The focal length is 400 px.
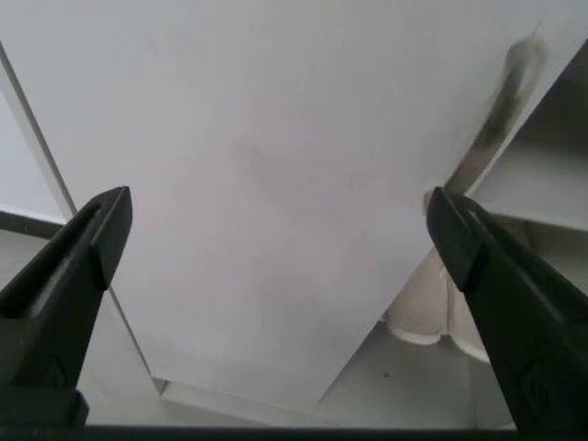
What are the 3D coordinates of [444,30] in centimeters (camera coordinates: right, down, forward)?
(6.2, -7.9, 17.2)

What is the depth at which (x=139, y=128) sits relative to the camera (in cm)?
23.5

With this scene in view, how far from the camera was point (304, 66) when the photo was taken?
19.2cm

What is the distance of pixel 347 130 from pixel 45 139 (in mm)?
197

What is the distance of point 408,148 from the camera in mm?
219

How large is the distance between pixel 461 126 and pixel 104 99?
0.194 meters

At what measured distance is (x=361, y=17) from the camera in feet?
0.567

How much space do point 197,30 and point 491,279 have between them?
0.163 meters

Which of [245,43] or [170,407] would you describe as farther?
[170,407]

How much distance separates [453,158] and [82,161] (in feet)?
0.767

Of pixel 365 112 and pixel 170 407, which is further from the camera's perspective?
pixel 170 407

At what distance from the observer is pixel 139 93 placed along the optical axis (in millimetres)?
216

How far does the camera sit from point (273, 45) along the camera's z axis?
18.6cm

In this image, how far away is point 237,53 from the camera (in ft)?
0.628

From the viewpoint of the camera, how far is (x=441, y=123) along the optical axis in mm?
205

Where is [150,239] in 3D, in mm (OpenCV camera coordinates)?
(-120, 16, 322)

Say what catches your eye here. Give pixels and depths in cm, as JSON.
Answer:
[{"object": "shut door", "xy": [271, 147], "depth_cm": 23.2}]
